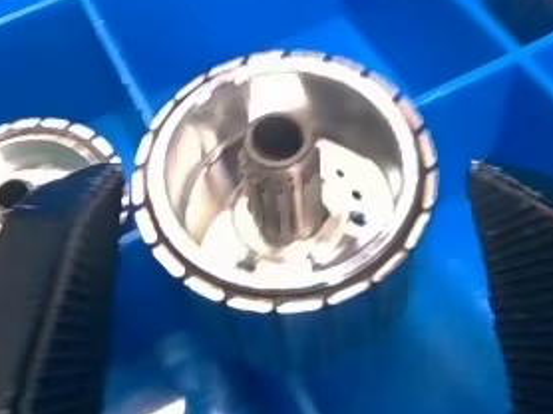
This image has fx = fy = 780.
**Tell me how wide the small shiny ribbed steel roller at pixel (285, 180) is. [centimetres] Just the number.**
3.9

